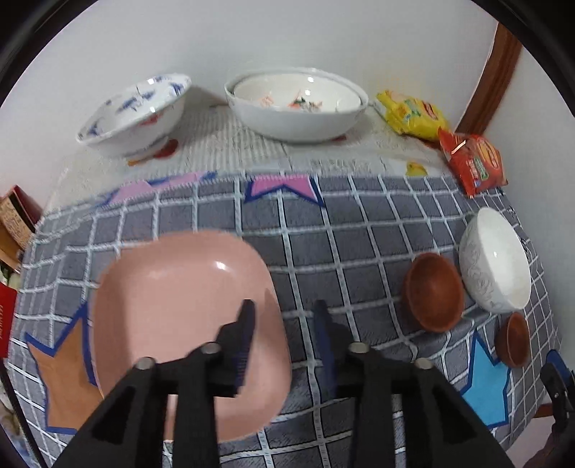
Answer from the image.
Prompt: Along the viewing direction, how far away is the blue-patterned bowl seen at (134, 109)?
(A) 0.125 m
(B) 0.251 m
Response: (B)

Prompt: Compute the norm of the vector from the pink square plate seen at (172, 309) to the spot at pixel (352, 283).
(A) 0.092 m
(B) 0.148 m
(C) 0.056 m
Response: (B)

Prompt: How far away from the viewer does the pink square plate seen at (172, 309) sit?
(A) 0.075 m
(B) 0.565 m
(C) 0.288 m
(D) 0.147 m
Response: (D)

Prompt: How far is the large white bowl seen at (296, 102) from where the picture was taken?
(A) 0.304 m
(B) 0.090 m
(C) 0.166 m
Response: (A)

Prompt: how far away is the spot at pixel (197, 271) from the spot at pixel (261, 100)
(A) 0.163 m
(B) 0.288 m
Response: (B)

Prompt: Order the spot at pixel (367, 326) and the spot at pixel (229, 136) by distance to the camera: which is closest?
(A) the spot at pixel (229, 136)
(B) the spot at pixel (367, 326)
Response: (B)

